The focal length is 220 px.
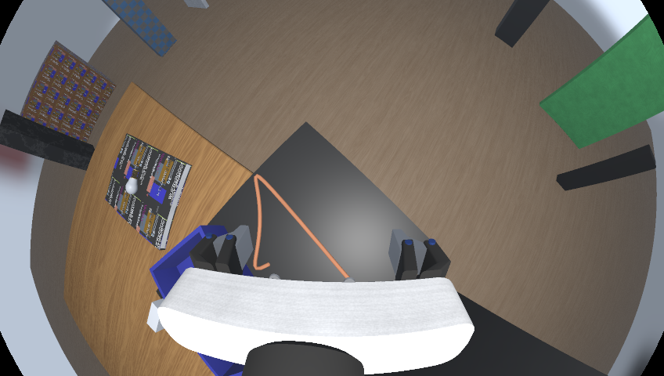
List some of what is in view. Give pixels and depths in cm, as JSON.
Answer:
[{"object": "bulb", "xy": [132, 182], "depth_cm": 30.5}, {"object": "book", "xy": [152, 190], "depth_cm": 32.0}, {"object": "block", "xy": [154, 316], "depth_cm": 26.1}]

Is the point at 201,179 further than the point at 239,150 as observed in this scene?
No

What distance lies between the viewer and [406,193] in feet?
3.350

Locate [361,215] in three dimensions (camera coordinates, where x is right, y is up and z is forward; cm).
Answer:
(4.0, -3.7, 30.6)

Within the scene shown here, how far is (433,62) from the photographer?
112.4 cm

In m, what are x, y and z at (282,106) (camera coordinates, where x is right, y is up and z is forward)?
(-0.267, 0.439, 1.134)

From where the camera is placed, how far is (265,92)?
115.7 cm

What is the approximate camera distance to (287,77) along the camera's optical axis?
116.1 centimetres

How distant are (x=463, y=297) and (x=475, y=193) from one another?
64.8 centimetres

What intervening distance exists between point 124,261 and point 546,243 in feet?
6.173

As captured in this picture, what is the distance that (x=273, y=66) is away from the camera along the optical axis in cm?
118.3

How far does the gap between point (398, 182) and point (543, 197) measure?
100.0 centimetres

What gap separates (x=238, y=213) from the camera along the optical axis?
31.8cm

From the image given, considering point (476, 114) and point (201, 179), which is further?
point (476, 114)

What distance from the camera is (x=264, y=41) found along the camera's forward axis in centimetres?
122.6

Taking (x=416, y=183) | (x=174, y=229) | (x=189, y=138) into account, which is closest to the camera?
(x=174, y=229)

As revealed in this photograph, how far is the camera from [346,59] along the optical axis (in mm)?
1157

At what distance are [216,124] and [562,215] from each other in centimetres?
227.4
